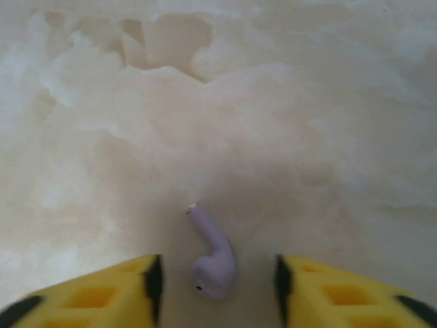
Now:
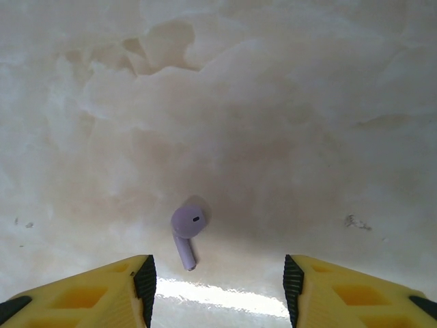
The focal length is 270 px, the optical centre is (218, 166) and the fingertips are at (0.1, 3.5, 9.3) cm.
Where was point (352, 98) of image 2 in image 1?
[387, 172]
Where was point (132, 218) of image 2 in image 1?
[64, 244]
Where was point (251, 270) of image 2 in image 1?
out of view
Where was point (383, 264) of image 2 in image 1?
out of view
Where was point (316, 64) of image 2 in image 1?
[353, 118]
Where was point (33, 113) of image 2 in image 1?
out of view
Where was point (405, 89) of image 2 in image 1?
out of view
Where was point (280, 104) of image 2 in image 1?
[297, 153]
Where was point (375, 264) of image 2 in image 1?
out of view
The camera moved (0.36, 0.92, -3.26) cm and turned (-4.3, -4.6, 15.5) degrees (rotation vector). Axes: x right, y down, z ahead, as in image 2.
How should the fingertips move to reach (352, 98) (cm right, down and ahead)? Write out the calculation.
Same point in image 1: (387, 172)
Lens distortion: small
Without the rotation = (387, 172) rotated by (4.3, 4.6, -15.5) degrees = (412, 100)
Disparity in x = 412 - 352 = 60 px
Pixels from centre = 412 - 218 = 194 px
Depth = (focal length · move right - pixels from centre · move ahead) / disparity = (270 · 0.36 - 194 · (-3.26)) / 60 = (97.2 - (-632.44)) / 60 = 729.64 / 60 = 12.2 cm
Right of the camera = (x - centre x) · depth / focal length = (352 - 218) · 12.2 / 270 = 6.1 cm
Down from the camera = (y - centre y) · depth / focal length = (98 - 166) · 12.2 / 270 = -3.1 cm
From the fingertips = (right, down, depth) - fingertips = (6.1, -3.1, 12.2) - (0.1, 3.5, 9.3) = (6.0, -6.6, 2.9) cm
Is that point where the fingertips would close? no
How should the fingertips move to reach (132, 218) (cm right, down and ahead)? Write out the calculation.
Same point in image 1: (64, 244)
Lens distortion: small
Without the rotation = (64, 244) rotated by (4.3, 4.6, -15.5) degrees = (116, 253)
Disparity in y = 253 - 218 = 35 px
Pixels from centre = 253 - 166 = 87 px
Depth = (focal length · move down - pixels from centre · move ahead) / disparity = (270 · 0.92 - 87 · (-3.26)) / 35 = (248.4 - (-283.62)) / 35 = 532.02 / 35 = 15.2 cm
Right of the camera = (x - centre x) · depth / focal length = (132 - 218) · 15.2 / 270 = -4.8 cm
Down from the camera = (y - centre y) · depth / focal length = (218 - 166) · 15.2 / 270 = 2.9 cm
From the fingertips = (right, down, depth) - fingertips = (-4.8, 2.9, 15.2) - (0.1, 3.5, 9.3) = (-4.9, -0.6, 5.9) cm
Is that point where the fingertips would close? no
